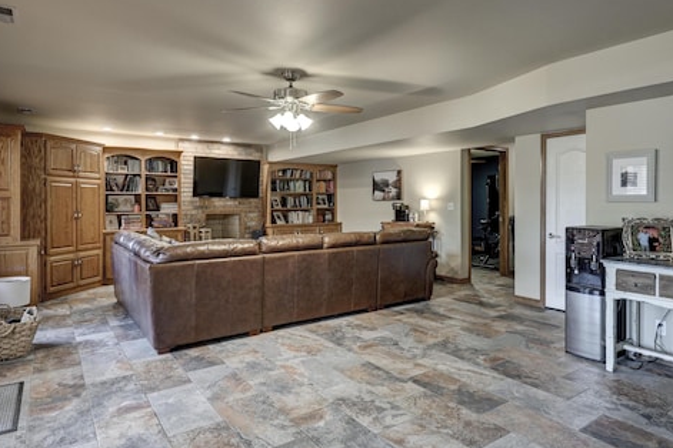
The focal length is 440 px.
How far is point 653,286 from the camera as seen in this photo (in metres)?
3.05

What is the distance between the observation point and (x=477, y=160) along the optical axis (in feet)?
33.0

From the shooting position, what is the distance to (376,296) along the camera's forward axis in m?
5.02

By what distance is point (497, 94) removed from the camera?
439 centimetres

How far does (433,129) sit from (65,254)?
5.16 meters

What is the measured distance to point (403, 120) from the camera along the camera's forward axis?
18.9 ft

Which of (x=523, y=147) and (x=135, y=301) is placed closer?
(x=135, y=301)

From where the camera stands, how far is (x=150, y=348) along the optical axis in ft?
12.5

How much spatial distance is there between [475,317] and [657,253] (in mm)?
1937

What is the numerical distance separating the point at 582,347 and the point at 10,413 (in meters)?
4.08

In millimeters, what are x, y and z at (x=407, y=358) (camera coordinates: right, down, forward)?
(581, 1091, 3530)

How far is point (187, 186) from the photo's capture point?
8052 millimetres

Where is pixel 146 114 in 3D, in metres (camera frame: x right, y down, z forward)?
(-2.55, -1.47, 5.90)

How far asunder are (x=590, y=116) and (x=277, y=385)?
139 inches

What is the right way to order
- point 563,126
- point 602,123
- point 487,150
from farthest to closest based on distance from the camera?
point 487,150, point 563,126, point 602,123

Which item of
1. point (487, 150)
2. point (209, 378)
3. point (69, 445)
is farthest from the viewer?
point (487, 150)

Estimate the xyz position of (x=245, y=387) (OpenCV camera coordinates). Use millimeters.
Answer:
(-625, 1122, 3022)

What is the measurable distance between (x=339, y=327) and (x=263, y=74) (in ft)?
8.44

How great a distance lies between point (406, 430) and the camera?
8.02 ft

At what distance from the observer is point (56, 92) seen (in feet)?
15.5

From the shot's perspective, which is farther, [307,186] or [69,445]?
[307,186]

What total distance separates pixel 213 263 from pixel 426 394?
6.99ft

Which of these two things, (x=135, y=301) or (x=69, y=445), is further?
(x=135, y=301)
